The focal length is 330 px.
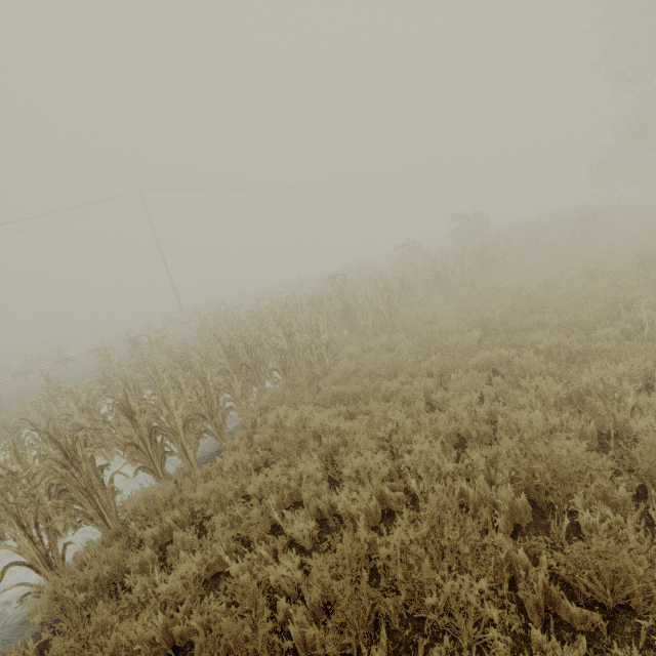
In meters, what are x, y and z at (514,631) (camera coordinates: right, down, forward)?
(1.46, 2.39, 2.57)

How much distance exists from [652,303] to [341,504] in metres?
8.15

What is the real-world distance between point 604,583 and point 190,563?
385cm

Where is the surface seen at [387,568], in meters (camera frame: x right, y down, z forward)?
(0.61, 2.44, 3.33)

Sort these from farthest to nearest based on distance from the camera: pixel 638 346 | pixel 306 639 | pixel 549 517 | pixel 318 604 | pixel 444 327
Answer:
1. pixel 444 327
2. pixel 638 346
3. pixel 549 517
4. pixel 318 604
5. pixel 306 639

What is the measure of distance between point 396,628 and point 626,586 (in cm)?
181

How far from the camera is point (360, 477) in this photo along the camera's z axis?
13.8ft

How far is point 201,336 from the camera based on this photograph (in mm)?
13492

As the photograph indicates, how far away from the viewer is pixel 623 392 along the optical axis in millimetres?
4441

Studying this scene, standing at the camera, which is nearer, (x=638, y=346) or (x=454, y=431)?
(x=454, y=431)

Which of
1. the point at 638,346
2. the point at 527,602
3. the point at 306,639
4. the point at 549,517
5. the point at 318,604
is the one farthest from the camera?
the point at 638,346

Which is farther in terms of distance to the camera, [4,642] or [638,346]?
[638,346]

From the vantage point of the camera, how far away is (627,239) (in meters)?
14.6

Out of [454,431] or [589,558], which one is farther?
[454,431]

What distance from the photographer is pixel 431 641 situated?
2.66 m

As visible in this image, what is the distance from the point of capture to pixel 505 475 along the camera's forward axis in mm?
3617

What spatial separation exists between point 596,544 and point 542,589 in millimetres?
544

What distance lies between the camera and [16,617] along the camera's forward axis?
4051 millimetres

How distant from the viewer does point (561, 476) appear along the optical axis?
10.8 feet

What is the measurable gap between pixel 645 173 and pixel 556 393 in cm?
3040

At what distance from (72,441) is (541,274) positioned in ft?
48.2

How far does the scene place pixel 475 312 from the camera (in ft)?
33.7

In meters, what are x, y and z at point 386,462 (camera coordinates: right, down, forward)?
(0.81, 1.86, 4.52)
